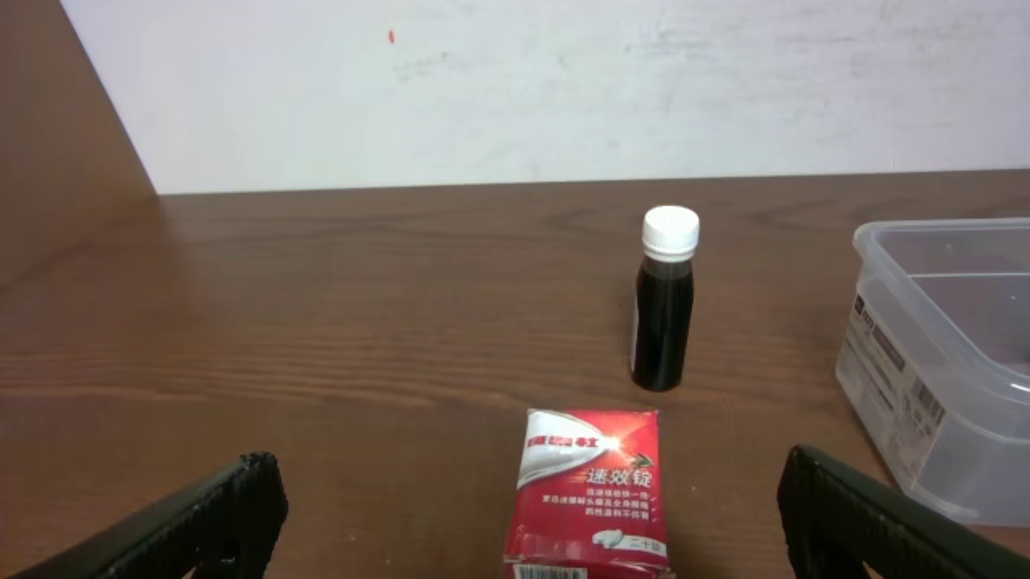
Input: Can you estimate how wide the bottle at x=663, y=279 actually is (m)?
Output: 0.031
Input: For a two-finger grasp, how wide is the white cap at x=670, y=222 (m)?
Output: 0.028
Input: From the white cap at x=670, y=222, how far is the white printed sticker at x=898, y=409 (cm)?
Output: 15.0
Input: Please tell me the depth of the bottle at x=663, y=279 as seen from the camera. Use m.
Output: 0.288
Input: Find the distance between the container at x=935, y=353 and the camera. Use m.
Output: 0.230
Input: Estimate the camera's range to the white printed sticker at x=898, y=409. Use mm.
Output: 263
